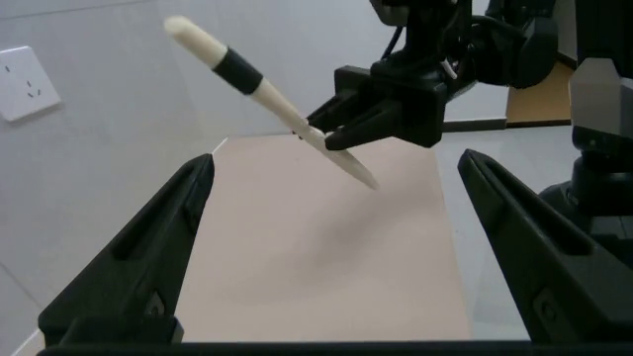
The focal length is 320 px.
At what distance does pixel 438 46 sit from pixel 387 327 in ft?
1.08

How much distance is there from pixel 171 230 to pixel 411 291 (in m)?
0.43

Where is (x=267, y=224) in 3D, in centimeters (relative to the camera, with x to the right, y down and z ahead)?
(-10.1, 9.4, 67.0)

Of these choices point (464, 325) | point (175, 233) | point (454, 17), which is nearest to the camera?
point (175, 233)

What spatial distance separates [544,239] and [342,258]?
18.55 inches

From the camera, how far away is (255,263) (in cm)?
56.5

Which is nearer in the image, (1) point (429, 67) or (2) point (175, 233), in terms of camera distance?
(2) point (175, 233)

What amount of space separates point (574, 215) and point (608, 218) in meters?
0.04

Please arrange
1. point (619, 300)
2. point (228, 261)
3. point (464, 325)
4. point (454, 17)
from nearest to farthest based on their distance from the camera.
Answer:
point (619, 300), point (454, 17), point (464, 325), point (228, 261)

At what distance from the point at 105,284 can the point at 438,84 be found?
26.0 cm

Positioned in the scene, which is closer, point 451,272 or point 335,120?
point 335,120

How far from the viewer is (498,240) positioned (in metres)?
0.10

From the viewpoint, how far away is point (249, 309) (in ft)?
1.55

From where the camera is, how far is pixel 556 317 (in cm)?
7.8

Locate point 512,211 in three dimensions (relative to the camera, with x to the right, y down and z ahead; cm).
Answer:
(5.8, 0.9, 9.5)

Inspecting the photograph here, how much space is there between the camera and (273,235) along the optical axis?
632mm

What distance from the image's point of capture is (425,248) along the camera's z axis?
0.53 metres

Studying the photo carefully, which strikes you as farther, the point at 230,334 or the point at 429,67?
the point at 230,334

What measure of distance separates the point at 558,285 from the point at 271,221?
0.62 m

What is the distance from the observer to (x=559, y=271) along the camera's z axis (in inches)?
3.02

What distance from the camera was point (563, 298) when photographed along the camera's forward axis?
0.07 meters

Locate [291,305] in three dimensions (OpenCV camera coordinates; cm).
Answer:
(-3.6, 18.3, 46.7)

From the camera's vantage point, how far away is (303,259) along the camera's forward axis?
1.815 ft
